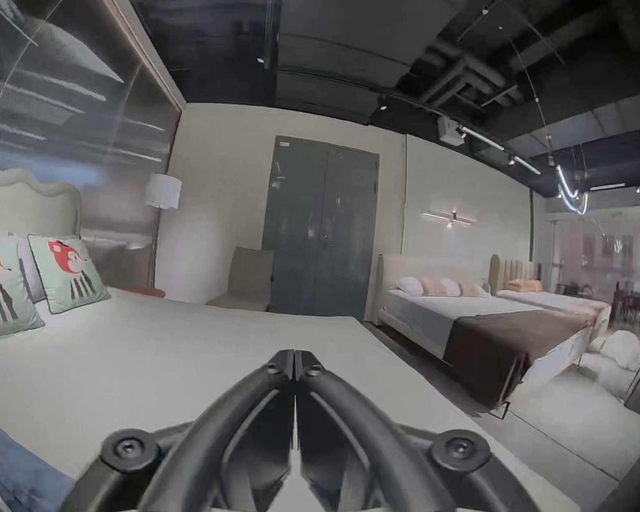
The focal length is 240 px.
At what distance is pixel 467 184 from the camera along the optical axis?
135.98 inches

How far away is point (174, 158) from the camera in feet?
8.219

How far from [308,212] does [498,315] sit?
238.8 cm

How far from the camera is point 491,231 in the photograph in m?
3.610

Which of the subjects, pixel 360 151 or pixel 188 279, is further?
pixel 360 151

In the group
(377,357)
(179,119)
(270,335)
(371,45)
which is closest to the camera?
(377,357)

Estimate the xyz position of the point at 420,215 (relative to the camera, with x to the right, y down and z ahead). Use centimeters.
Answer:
(146.5, -57.5, 324.3)

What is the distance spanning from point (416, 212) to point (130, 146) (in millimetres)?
3620

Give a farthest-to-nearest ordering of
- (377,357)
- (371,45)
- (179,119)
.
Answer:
1. (179,119)
2. (371,45)
3. (377,357)

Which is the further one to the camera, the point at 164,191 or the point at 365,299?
the point at 365,299

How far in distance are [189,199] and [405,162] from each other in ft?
9.942

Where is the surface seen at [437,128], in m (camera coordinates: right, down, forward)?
(2.050, -2.132, 3.355)

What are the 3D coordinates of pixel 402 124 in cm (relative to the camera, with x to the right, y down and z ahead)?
(132.7, -203.0, 319.0)

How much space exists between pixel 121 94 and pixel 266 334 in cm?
228.3

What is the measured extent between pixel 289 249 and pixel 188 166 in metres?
1.688

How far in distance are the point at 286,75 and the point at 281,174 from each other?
122.5cm

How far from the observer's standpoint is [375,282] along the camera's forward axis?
3.138 m

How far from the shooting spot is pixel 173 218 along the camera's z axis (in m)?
2.525

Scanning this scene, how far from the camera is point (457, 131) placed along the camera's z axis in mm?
2455

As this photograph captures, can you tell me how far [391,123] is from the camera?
3143 millimetres

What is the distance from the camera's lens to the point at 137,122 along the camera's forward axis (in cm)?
161.9

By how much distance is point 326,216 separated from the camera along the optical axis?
9.803ft

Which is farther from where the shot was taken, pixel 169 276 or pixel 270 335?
pixel 169 276
